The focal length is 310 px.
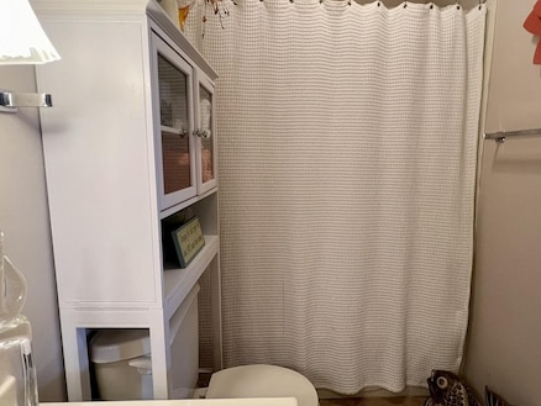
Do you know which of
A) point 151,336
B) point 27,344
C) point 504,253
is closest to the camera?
point 27,344

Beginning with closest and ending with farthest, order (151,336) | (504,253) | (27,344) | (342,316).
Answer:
1. (27,344)
2. (151,336)
3. (504,253)
4. (342,316)

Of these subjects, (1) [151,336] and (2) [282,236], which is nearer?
(1) [151,336]

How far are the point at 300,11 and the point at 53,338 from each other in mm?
1405

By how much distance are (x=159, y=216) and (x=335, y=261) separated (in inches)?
38.1

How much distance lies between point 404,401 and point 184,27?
2.06 meters

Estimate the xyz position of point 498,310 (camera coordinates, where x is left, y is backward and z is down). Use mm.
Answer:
(-999, -1296, 467)

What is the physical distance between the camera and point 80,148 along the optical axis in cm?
69

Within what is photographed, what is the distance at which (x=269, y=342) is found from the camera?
60.1 inches

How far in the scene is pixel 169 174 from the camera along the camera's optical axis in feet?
2.61

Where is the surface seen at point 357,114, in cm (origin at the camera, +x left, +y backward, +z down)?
(-40, -137, -40)

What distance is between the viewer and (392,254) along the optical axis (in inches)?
57.2

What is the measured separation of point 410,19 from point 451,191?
0.80 m

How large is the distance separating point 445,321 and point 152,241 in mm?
1465

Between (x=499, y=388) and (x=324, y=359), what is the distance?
2.49ft

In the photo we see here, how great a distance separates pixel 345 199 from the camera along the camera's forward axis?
1.42 m

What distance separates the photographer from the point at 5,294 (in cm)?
51

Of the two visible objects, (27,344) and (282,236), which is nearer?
(27,344)

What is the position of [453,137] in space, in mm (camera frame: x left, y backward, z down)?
(-857, -1379, -305)

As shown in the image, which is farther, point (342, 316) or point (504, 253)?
point (342, 316)

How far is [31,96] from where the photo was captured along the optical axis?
0.63 m

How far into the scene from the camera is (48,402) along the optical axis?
2.31ft

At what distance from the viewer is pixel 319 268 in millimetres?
1473
